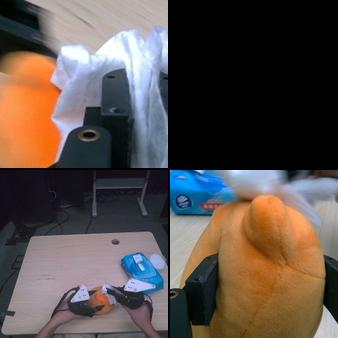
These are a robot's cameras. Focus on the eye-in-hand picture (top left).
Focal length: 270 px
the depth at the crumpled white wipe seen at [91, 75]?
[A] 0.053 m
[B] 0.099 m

[B] 0.099 m

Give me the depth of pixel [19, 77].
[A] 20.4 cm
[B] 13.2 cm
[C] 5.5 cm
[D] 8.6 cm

[B] 13.2 cm

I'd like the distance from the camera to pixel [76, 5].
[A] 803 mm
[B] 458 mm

[B] 458 mm

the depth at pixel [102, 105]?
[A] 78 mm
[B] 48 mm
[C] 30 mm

[A] 78 mm

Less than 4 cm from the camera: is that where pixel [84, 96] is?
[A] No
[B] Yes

[A] No

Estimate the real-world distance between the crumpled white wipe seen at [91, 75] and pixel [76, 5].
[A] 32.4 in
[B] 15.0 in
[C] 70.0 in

[B] 15.0 in

